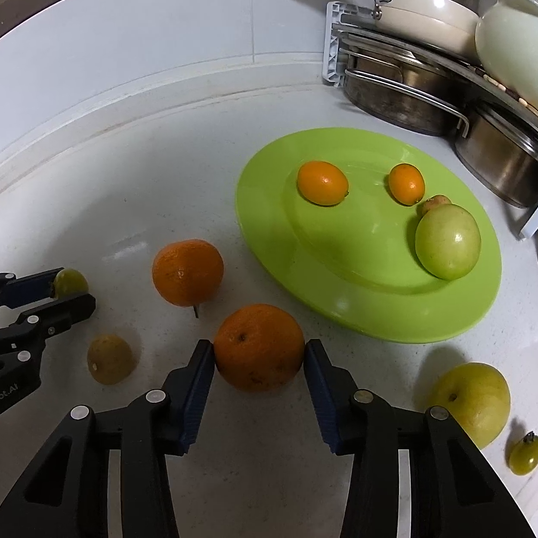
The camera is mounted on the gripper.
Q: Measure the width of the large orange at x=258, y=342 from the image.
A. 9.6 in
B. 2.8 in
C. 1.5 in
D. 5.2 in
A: C
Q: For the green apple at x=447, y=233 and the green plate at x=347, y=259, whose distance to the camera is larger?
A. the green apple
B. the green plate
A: B
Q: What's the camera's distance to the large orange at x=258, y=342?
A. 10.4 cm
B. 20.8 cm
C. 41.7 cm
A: A
